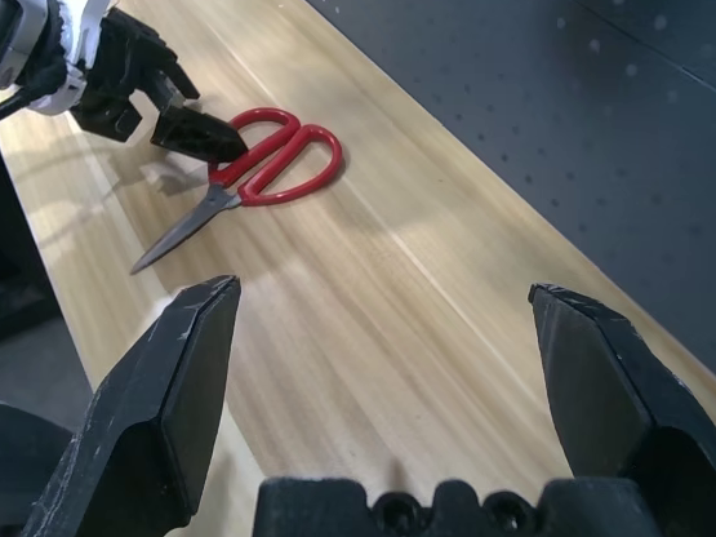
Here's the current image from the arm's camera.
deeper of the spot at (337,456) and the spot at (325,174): The spot at (325,174)
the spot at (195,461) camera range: 4 inches
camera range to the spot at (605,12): 10 inches
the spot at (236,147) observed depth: 14 inches
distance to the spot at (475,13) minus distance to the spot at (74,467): 10 inches
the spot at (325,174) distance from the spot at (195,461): 11 inches
